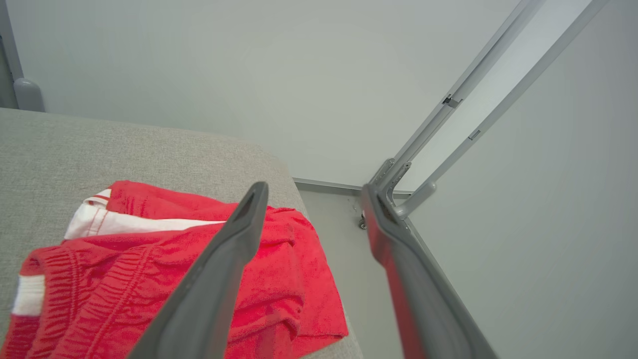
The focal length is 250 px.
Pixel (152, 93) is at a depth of 53.1 cm.
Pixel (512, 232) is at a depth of 64.1 cm.
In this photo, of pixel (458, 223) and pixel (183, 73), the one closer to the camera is pixel (183, 73).
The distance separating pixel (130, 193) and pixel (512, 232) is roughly 82.5 cm.
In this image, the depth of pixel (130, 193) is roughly 19.8 cm.
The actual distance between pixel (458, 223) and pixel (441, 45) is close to 54.0 cm.
